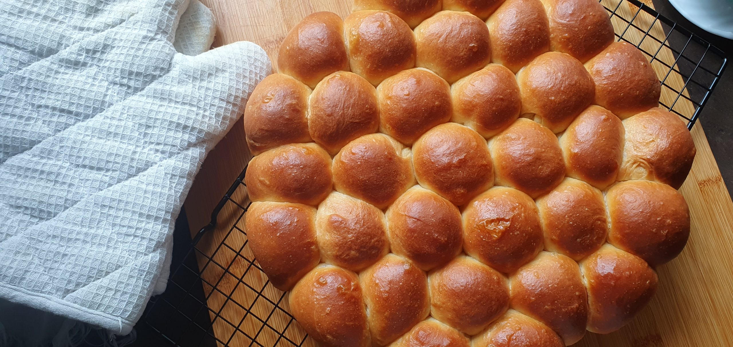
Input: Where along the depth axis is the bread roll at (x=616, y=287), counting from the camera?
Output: The camera is separated from the bread roll at (x=616, y=287) by 11.9 inches.
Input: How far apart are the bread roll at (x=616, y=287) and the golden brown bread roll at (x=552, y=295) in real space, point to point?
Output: Between the bread roll at (x=616, y=287) and the golden brown bread roll at (x=552, y=295), the distance is 1.6 inches.
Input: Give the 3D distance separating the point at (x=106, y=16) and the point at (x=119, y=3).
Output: Measured in 3D, the distance from the point at (x=106, y=16) to the point at (x=119, y=3) is 0.5 inches.
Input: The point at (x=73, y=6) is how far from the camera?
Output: The z-distance from the camera to the point at (x=73, y=6) is 13.0 inches.
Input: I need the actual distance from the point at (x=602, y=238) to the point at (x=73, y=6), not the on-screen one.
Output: The straight-line distance between the point at (x=602, y=238) and the point at (x=73, y=6) is 14.1 inches.
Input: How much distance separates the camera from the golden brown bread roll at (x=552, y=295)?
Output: From the lens, the golden brown bread roll at (x=552, y=295) is about 11.7 inches away.
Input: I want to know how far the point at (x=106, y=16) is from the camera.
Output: The photo places the point at (x=106, y=16) at a depth of 13.2 inches.
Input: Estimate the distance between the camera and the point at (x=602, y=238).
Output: The point at (x=602, y=238) lies at roughly 12.2 inches from the camera.
